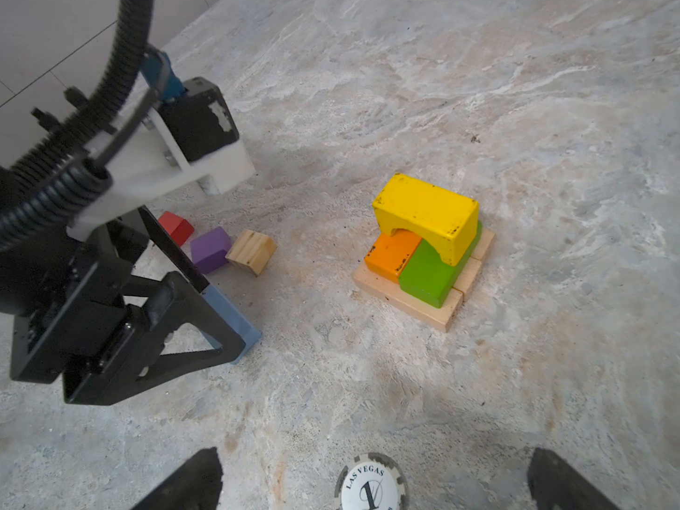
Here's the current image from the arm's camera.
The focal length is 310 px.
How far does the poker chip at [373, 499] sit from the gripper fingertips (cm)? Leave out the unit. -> 9.7
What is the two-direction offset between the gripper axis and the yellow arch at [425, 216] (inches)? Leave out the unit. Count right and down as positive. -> 1.3, -1.6
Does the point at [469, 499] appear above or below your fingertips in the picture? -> below
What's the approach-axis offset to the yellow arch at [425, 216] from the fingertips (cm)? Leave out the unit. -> 11.9
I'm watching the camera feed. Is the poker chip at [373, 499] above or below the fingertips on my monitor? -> below
